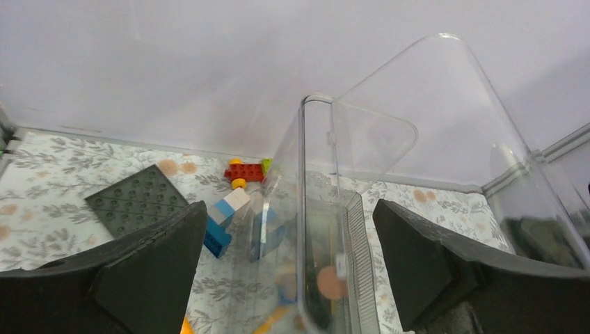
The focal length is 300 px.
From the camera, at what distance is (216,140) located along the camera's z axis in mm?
604

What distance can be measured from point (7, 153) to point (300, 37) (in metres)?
0.517

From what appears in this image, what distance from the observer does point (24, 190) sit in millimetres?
469

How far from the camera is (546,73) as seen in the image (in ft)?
1.803

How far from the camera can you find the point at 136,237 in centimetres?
9.4

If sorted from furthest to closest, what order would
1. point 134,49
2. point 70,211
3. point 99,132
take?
1. point 99,132
2. point 70,211
3. point 134,49

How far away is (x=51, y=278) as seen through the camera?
0.178 feet

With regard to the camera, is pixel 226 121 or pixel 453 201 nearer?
pixel 226 121

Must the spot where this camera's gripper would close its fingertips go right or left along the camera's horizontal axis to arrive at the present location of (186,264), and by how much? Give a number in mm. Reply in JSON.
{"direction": "left", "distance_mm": 42}

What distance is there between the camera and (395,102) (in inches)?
22.37

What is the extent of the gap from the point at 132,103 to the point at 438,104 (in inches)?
22.30

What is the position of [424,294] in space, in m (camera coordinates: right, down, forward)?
(0.041, 0.040, 0.096)

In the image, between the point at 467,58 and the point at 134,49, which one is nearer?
the point at 134,49

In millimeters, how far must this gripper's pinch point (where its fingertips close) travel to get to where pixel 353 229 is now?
357

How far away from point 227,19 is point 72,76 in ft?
0.864

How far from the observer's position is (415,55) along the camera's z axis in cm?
48.5

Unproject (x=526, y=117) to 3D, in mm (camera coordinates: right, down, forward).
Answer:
(504, -116, 648)

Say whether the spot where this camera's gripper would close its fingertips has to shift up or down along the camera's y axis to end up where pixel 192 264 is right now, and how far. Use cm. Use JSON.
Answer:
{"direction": "down", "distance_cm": 2.1}

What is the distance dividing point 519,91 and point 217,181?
2.037ft

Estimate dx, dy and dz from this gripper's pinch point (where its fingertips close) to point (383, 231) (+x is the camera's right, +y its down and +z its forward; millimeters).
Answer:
(43, 10, -10)

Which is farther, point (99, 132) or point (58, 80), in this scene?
point (99, 132)

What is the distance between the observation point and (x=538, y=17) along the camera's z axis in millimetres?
454

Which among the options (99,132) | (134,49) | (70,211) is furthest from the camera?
(99,132)

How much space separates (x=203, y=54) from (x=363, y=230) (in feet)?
1.203

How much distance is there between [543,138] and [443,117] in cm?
32.0

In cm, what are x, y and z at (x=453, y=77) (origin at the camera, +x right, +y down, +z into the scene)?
(28.3, -16.6, 53.3)

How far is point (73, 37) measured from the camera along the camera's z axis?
0.406 m
